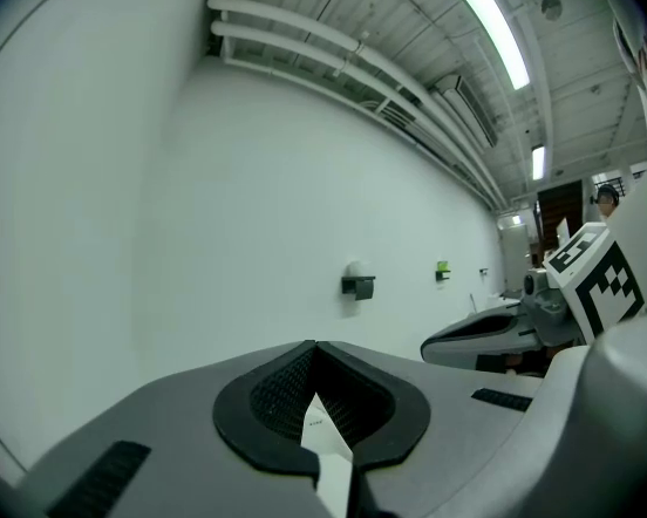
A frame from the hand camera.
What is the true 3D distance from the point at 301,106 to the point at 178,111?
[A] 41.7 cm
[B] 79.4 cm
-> [B] 79.4 cm
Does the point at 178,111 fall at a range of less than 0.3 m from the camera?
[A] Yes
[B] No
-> [B] No
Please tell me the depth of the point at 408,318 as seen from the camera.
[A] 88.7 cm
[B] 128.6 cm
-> [B] 128.6 cm
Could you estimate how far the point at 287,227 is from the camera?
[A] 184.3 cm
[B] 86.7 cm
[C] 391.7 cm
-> [B] 86.7 cm
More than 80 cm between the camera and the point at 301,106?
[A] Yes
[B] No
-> [A] Yes
